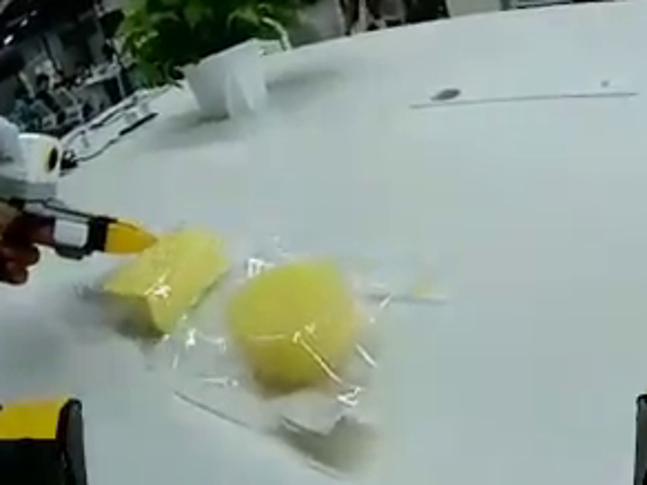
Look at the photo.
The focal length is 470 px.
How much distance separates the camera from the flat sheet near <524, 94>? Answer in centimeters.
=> 51.6 cm
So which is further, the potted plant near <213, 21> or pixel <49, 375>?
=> The potted plant near <213, 21>
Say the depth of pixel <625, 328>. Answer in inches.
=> 8.5 in
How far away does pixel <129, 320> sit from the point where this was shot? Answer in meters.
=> 0.398 m
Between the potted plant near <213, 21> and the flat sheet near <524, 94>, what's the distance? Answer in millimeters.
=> 542 mm
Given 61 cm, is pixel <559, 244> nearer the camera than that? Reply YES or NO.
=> YES
